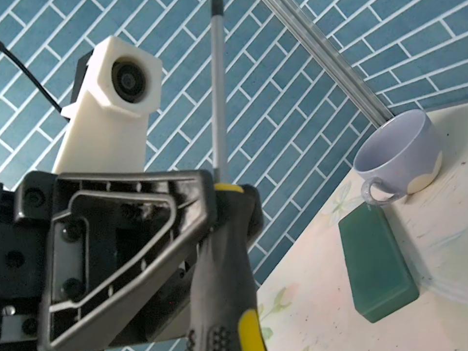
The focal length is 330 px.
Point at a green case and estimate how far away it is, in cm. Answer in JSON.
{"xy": [382, 284], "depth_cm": 39.9}
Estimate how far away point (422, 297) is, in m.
0.37
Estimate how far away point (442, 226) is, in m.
0.41
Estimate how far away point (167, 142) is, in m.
0.70
